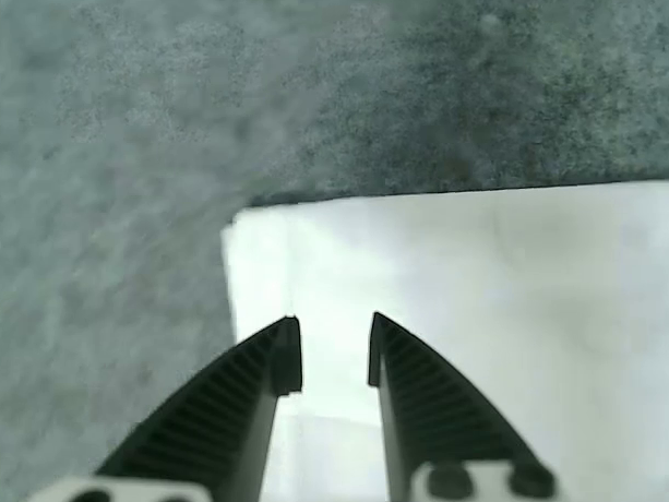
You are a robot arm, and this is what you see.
camera-to-long white cloth shirt at pixel (474,293) distance (meters) ... 0.194
spatial distance the spot at pixel (315,341) to the spot at pixel (175,6) (meters) ... 0.140
depth of the spot at pixel (407,277) (meters) ... 0.195
distance camera to the spot at pixel (266,121) (meters) ... 0.190
the spot at pixel (315,341) depth value (meters) ... 0.199
